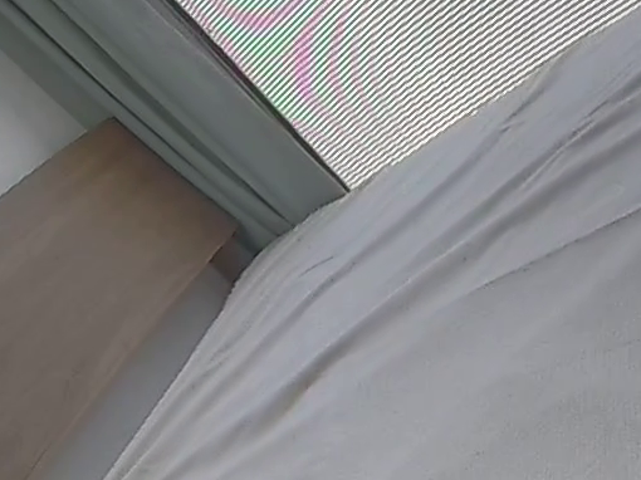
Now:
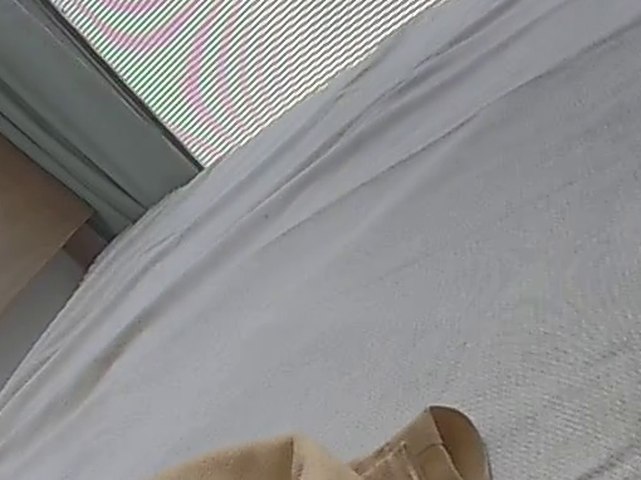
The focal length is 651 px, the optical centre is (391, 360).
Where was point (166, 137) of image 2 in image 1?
[309, 153]
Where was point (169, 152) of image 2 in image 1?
[313, 169]
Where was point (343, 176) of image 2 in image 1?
[545, 226]
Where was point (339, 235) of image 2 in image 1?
[562, 292]
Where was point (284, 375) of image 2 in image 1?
[540, 428]
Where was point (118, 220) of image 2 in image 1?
[263, 234]
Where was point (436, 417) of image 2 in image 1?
out of view
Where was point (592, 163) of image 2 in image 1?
out of view
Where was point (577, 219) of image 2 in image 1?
out of view
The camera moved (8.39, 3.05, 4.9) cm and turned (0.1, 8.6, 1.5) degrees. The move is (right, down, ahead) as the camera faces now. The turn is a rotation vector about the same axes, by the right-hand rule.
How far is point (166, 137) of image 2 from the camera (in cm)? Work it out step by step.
Same point in image 1: (309, 153)
Lens distortion: too large to triangulate
Estimated depth: about 130.0 cm
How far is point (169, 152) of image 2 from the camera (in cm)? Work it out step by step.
Same point in image 1: (313, 169)
Lens distortion: too large to triangulate
Estimated depth: about 127.2 cm
